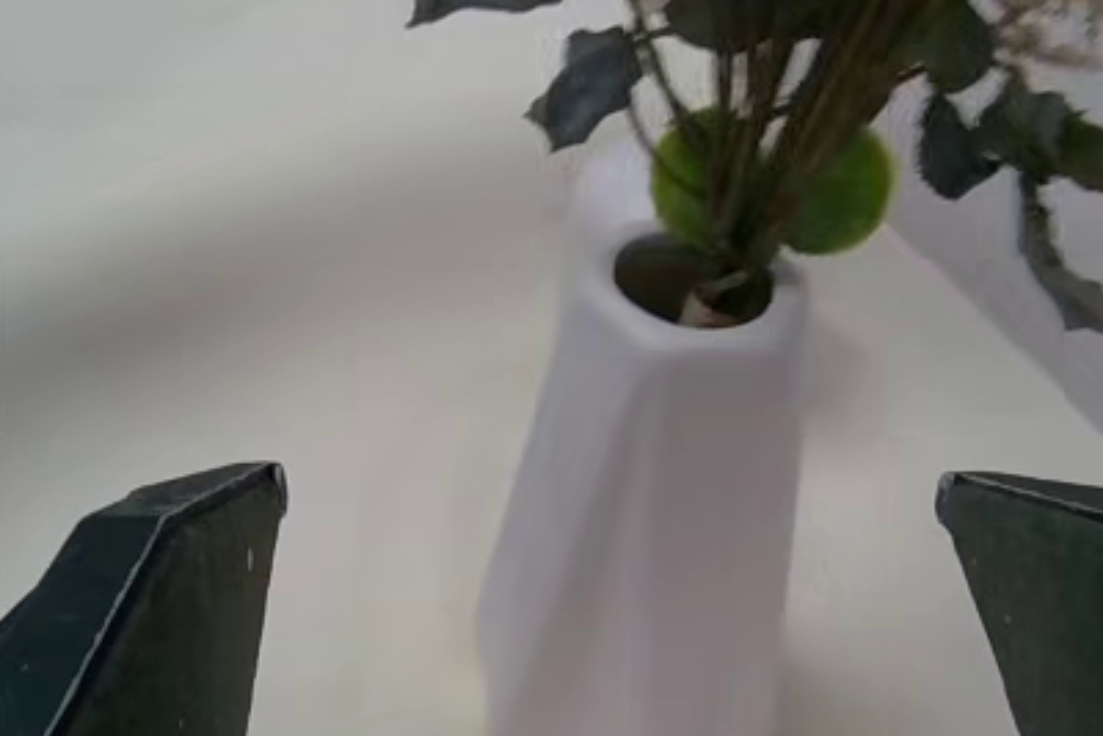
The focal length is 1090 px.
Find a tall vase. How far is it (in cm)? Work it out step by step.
Pixel: (635, 583)
Opposite edges: (508, 511), (791, 536)
Size in pixels = √((791 - 508)² + (536 - 511)²) = 284 px
True size ≈ 6.3 cm
Depth = focal length × true size / size in pixels = 1090 × 6.3 / 284 = 24.2 cm
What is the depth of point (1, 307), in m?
0.40
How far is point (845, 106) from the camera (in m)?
0.17
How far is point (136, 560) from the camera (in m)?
0.07
